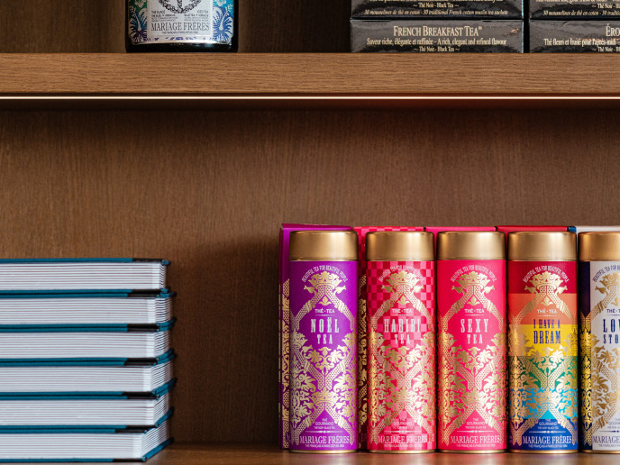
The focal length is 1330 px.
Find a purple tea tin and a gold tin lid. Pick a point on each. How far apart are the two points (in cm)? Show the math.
Purple tea tin: at (323, 341), depth ≈ 120.4 cm
Gold tin lid: at (470, 245), depth ≈ 121.0 cm
Difference in the image plane ≈ 16.0 cm
Depth difference = 121.0 − 120.4 = 0.6 cm
Total distance = √(difference in the image plane² + depth difference²) = √(16.0² + 0.6²) = 16.0 cm
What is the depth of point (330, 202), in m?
1.340
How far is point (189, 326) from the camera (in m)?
1.331
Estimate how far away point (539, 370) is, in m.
1.202
